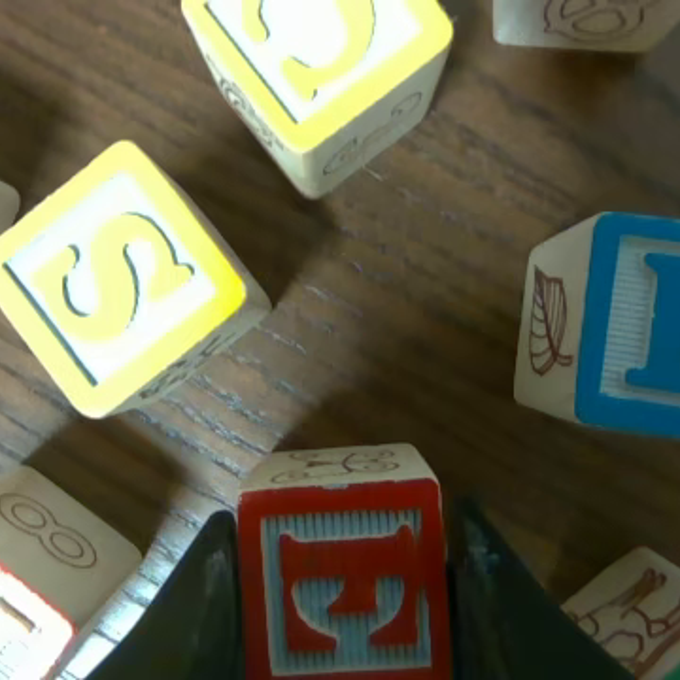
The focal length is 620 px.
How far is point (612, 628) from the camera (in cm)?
9.9
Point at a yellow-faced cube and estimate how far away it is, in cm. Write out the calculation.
Position in the image: (125, 289)
Opposite edges: (34, 351), (205, 218)
Size in the image = √((205 - 34)² + (351 - 218)²) = 217 px
True size ≈ 3.1 cm
Depth = focal length · true size / size in the image = 620 · 3.1 / 217 = 8.9 cm
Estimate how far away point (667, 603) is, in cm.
9.5
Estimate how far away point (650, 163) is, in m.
0.115
